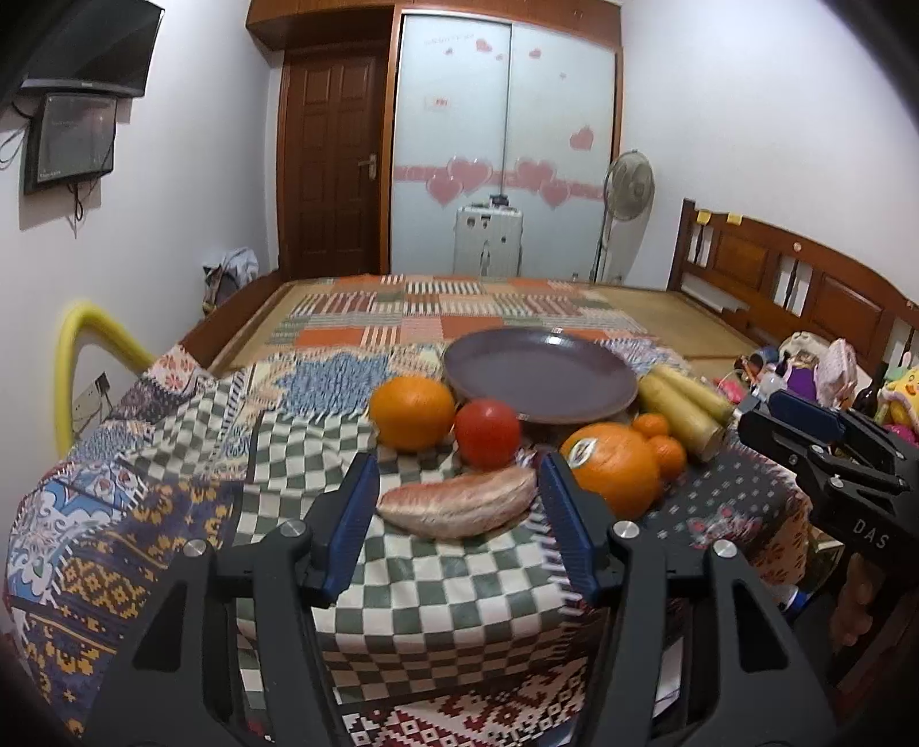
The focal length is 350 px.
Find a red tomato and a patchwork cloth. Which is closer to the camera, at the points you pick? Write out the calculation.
Red tomato: at (487, 432), depth ≈ 22.5 cm
Patchwork cloth: at (201, 460), depth ≈ 24.8 cm
Compare the depths: 22.5 < 24.8
Closer: red tomato
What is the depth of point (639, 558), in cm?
6.3
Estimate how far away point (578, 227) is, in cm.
218.6
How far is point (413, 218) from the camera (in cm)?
205.6
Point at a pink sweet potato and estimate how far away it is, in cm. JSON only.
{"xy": [460, 508], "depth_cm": 18.8}
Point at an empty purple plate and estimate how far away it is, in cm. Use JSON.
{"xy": [540, 373], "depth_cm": 35.7}
